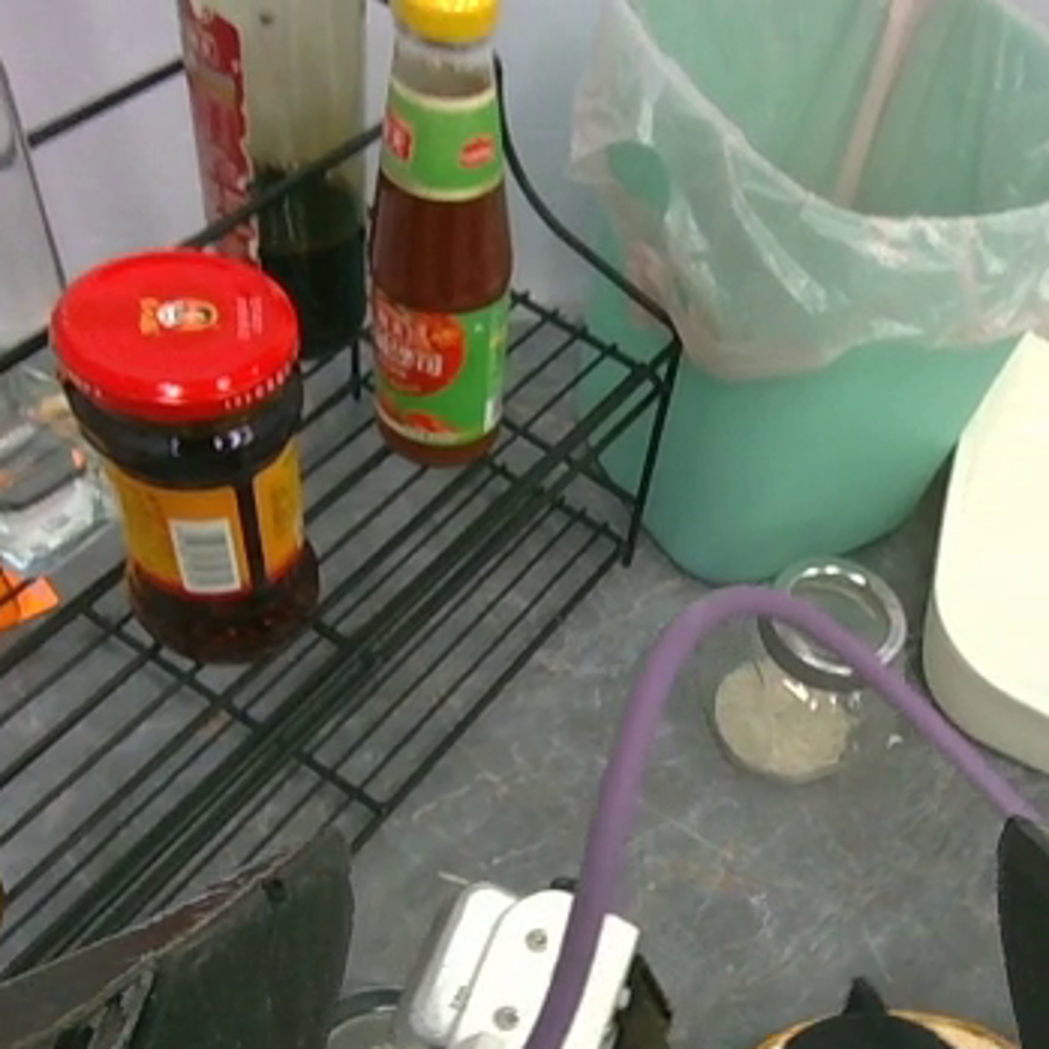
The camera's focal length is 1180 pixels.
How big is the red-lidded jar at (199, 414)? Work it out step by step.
Actual span ≈ 13.8 cm
Endpoints: (150, 253), (272, 650)
Span in pixels = √((272 − 150)² + (650 − 253)²) = 415 px
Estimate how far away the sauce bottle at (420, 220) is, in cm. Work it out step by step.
Actual span ≈ 4.7 cm
Endpoints: (374, 220), (506, 220)
Span in pixels = 506 − 374 = 132 px
Distance = focal length × actual span / span in pixels = 1180 × 4.7 / 132 = 42.0 cm
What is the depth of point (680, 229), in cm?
48.9
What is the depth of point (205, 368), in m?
0.326
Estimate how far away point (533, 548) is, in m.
0.667
